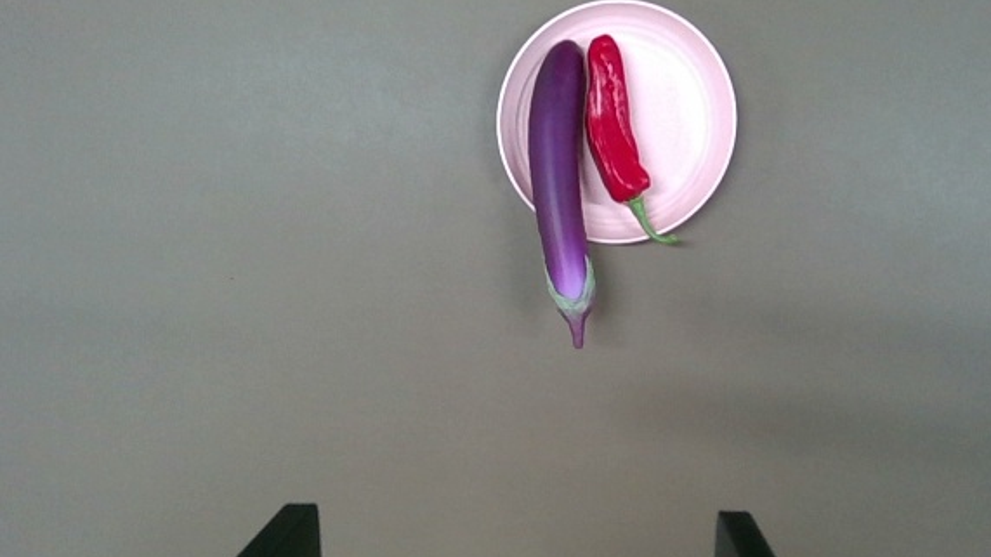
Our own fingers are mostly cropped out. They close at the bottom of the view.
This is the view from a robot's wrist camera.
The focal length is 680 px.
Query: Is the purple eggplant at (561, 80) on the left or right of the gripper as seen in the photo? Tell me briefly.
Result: Should be right.
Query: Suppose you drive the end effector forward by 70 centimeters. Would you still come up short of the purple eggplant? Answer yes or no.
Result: No.
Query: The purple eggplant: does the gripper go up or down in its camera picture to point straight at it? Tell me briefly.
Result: Looks like up.
